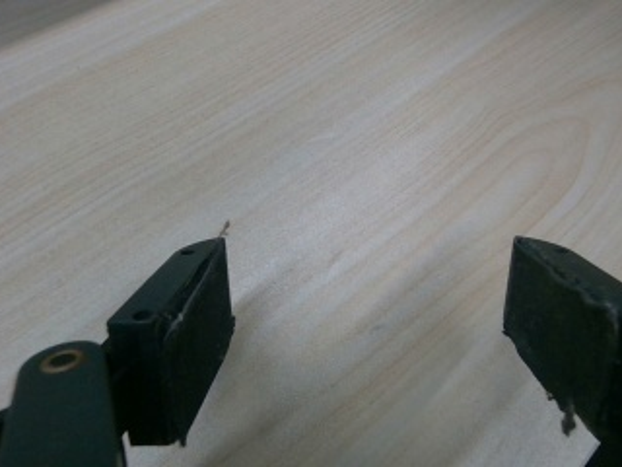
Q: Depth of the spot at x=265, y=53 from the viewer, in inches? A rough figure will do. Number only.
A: 6
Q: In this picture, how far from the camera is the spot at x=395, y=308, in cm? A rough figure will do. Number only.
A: 12
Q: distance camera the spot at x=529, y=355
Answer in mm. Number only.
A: 82
